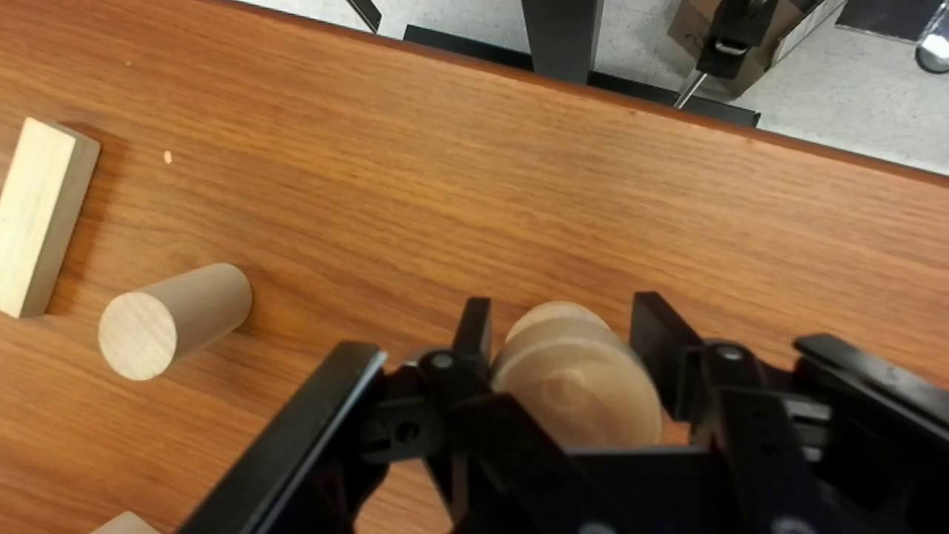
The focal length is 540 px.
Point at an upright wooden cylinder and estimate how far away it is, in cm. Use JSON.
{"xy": [174, 322], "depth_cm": 19.5}
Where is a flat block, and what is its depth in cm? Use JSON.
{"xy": [37, 216], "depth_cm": 25.7}
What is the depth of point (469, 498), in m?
0.099
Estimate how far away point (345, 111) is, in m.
0.250
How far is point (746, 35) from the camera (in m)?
0.282
